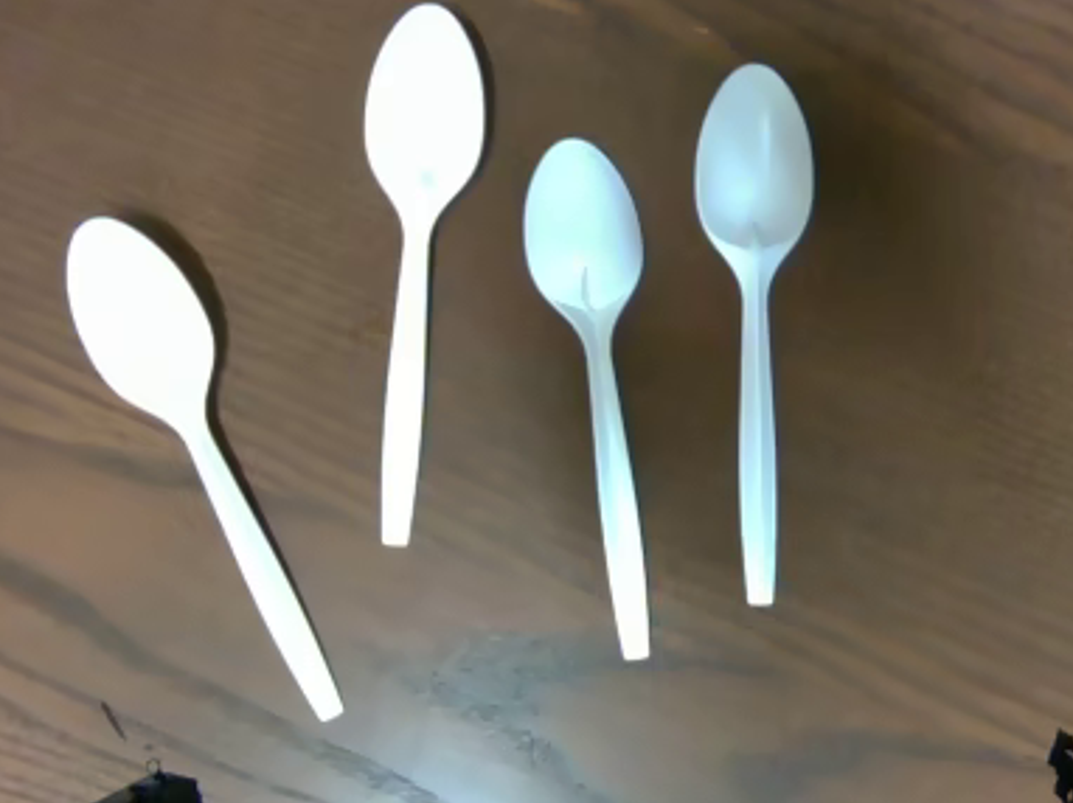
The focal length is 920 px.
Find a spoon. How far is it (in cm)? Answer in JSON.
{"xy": [133, 304], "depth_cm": 28.0}
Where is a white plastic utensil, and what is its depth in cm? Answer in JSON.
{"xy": [428, 105], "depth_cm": 28.7}
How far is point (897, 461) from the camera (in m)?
0.29
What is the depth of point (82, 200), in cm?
29.0
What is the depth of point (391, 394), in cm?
28.8
